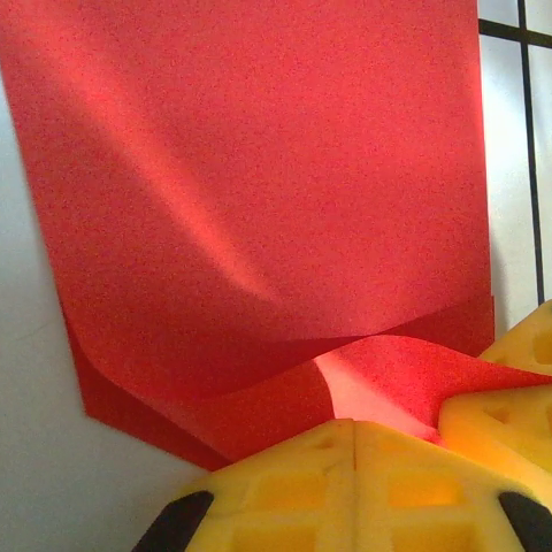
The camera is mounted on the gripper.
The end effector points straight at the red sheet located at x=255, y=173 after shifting 1.7 centimeters left and 5.3 centimeters up.
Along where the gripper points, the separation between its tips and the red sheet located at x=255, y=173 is 1.2 centimeters.
